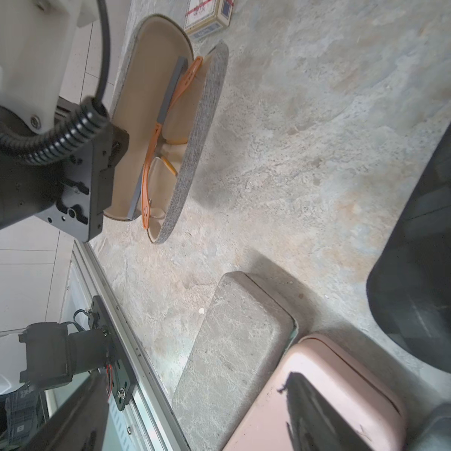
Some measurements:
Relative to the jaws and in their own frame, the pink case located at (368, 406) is 9 cm right, 5 cm down and 2 cm forward.
